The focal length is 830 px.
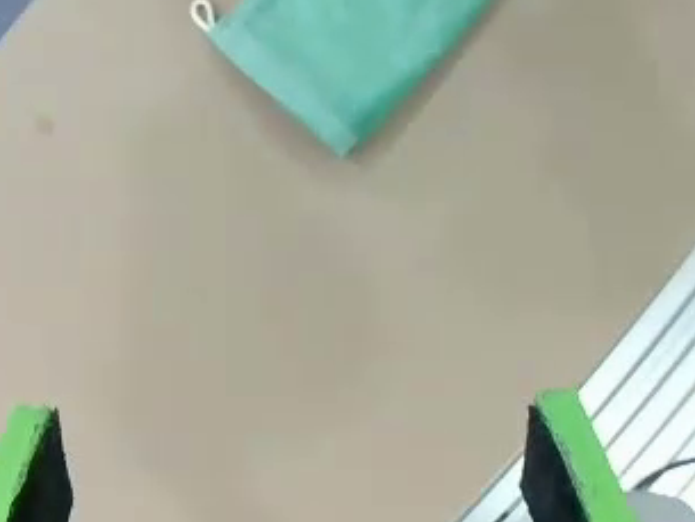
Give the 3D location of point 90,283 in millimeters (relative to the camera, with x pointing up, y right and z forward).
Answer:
(-22, -225, 703)

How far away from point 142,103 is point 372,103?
0.20m

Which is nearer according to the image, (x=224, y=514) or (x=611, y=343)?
(x=611, y=343)

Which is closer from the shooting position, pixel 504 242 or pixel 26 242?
pixel 504 242

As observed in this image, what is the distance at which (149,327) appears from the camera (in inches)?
27.26

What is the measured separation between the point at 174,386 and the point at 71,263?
144 millimetres

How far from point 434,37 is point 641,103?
0.591ft

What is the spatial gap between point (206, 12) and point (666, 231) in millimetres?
433

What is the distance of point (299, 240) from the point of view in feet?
2.22

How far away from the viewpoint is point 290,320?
2.210 feet

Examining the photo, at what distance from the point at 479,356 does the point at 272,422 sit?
0.18 meters

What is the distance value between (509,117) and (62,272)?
16.09 inches

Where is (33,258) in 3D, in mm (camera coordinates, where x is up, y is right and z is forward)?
(-1, -284, 713)

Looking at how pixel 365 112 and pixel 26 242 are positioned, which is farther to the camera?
pixel 26 242

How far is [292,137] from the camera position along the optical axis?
682 millimetres

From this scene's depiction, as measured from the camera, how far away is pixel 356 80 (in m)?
0.67

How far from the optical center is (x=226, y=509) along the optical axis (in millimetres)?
674

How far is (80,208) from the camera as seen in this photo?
2.322 feet

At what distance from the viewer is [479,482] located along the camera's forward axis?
25.29 inches

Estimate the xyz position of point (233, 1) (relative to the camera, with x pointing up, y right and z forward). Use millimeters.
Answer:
(228, -99, 697)

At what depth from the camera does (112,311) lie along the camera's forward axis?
2.291 feet
